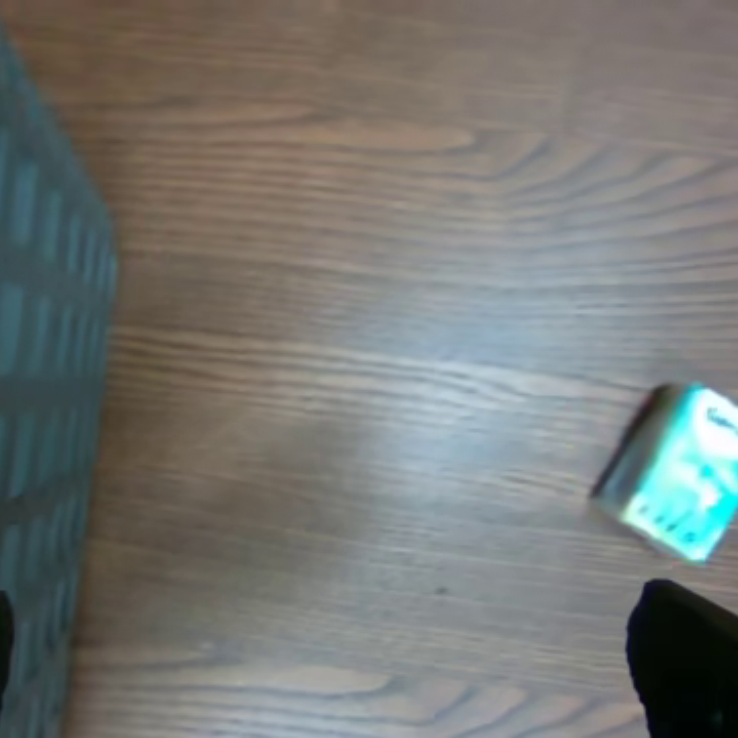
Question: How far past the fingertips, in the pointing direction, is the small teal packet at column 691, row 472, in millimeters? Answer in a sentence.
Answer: Looking down the gripper's axis, the fingertips are behind the small teal packet at column 691, row 472 by 186 mm.

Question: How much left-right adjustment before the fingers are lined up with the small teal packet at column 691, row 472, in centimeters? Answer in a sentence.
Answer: Laterally, the small teal packet at column 691, row 472 lies away from the gripper tips by 17.7 cm to the right.

